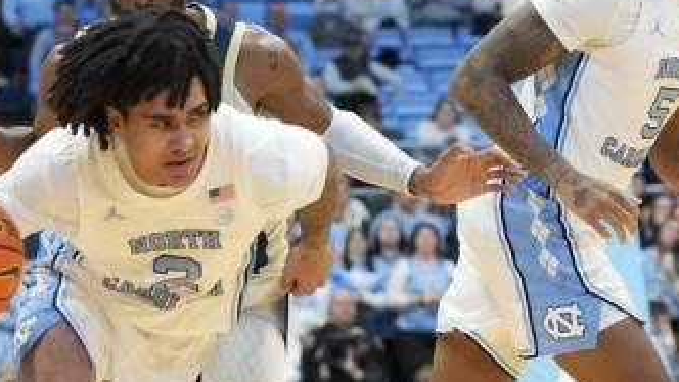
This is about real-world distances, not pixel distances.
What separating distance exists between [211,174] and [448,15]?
684 inches

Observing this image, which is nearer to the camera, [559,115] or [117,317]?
[117,317]

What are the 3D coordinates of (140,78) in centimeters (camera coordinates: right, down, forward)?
(-46, -26, 567)

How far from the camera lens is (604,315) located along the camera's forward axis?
6960 millimetres

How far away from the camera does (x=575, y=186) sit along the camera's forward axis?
6.60 metres

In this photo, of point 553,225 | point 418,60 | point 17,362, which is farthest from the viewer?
point 418,60

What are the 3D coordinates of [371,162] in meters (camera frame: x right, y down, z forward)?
(0.09, -0.08, 6.68)

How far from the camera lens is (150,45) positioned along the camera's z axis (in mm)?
5693

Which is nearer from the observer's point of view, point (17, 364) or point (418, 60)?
point (17, 364)

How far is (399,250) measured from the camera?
18459 mm

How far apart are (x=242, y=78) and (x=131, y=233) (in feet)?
2.74

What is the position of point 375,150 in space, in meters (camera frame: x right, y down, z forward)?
(0.10, -0.11, 6.67)

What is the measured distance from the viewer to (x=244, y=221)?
19.6ft

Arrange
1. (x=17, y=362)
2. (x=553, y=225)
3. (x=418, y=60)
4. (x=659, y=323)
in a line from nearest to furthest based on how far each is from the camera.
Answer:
1. (x=17, y=362)
2. (x=553, y=225)
3. (x=659, y=323)
4. (x=418, y=60)

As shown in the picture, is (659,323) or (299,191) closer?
(299,191)

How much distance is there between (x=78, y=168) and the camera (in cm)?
585

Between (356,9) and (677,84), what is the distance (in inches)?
603

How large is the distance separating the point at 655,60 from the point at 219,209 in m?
1.75

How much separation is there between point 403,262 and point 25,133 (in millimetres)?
11708

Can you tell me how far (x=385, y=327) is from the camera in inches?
713

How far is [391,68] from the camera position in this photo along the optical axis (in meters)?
22.1

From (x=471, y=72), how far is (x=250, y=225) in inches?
46.8

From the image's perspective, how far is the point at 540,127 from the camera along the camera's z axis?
7.19m
